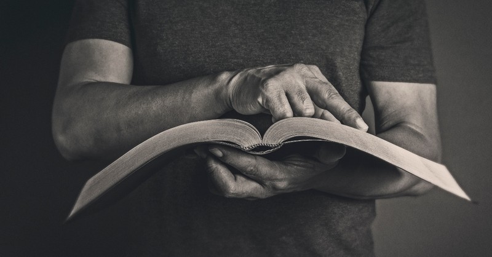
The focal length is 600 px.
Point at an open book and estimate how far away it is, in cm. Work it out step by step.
Location: (259, 145)
Edges: (87, 182), (443, 166)
Span in the image = √((443 - 87)² + (182 - 166)²) = 356 px
Real span ≈ 40.0 cm
Distance from the camera = focal length · real span / span in the image = 600 · 40.0 / 356 = 67.4 cm
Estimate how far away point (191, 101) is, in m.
0.837
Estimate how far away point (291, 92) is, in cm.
74.2
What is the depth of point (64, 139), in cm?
95.5
